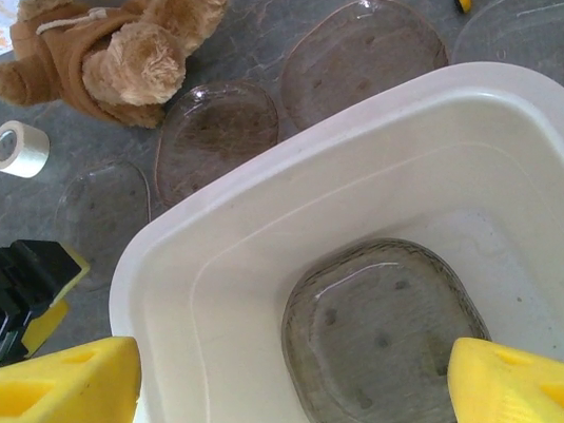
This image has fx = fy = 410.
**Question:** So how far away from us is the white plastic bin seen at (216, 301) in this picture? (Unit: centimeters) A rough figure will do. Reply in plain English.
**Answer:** 27 cm, roughly.

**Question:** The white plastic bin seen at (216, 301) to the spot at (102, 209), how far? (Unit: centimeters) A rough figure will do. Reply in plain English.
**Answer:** Estimated: 28 cm.

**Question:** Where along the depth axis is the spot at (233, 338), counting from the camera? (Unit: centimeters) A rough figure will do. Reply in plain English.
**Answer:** The depth is 28 cm.

